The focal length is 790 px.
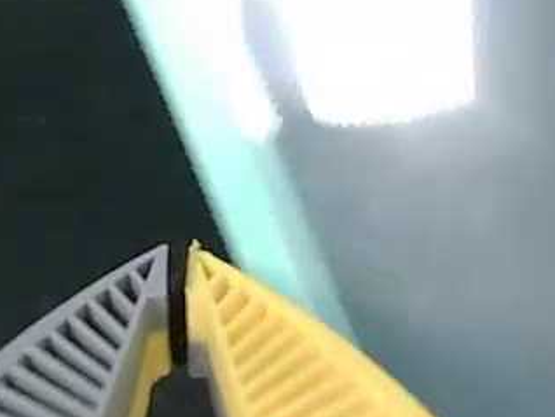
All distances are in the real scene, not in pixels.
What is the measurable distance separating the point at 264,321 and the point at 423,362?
77 mm

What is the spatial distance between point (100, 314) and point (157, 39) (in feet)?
0.233

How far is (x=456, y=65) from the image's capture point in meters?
0.183

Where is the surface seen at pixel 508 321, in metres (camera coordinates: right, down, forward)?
(0.051, 0.025, 0.179)

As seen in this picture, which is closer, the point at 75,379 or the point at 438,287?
the point at 75,379

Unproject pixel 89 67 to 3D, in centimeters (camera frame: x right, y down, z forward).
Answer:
(-4.5, -3.4, 18.7)

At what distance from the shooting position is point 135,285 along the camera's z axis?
0.397ft

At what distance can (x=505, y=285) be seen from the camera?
18.0 centimetres

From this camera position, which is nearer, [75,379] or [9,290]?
[75,379]

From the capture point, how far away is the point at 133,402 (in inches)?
4.29

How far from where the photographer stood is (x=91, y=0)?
0.612 feet

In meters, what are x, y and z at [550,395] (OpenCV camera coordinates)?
(0.059, 0.040, 0.177)

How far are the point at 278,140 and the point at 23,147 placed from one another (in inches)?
2.42

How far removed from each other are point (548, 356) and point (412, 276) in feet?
0.108

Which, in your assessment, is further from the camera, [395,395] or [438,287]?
[438,287]

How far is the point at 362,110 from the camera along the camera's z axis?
0.603 feet

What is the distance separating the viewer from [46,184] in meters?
0.187

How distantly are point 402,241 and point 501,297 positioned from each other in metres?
0.025

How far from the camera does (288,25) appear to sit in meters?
0.186

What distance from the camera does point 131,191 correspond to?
0.614 ft
